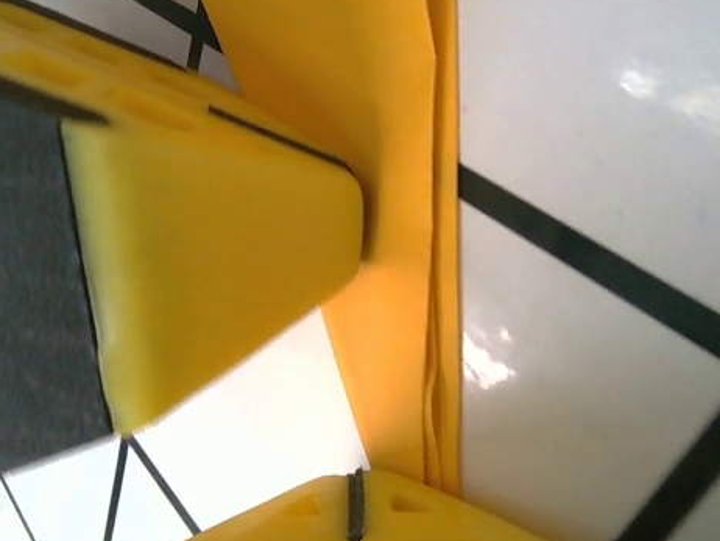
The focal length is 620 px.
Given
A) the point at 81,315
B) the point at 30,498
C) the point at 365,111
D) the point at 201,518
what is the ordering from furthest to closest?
1. the point at 30,498
2. the point at 201,518
3. the point at 365,111
4. the point at 81,315

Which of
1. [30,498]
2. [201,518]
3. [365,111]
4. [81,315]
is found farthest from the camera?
[30,498]

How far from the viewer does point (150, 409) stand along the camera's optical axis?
6.7 centimetres

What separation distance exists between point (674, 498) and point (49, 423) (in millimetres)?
68

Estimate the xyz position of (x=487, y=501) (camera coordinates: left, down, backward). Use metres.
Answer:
(-0.017, 0.031, -0.082)

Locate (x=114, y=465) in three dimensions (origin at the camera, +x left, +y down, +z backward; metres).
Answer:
(0.066, 0.053, -0.163)

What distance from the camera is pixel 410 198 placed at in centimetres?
8.1

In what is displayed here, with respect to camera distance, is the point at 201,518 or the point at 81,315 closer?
the point at 81,315

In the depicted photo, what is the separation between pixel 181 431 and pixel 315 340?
2.11 inches

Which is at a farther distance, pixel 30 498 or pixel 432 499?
pixel 30 498

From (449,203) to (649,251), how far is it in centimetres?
2.4

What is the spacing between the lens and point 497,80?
7.2cm

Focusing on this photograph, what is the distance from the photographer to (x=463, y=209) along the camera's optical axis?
78 millimetres

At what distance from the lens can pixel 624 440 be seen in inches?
2.67

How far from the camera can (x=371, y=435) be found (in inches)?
3.65

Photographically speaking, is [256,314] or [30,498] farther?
[30,498]

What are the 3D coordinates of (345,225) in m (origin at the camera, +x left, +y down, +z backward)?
(0.002, -0.006, -0.082)

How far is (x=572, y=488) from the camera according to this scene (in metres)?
0.073

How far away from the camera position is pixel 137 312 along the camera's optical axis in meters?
0.062

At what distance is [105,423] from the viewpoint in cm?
6.7

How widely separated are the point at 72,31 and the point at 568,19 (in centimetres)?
7.1

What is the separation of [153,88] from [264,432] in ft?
0.211
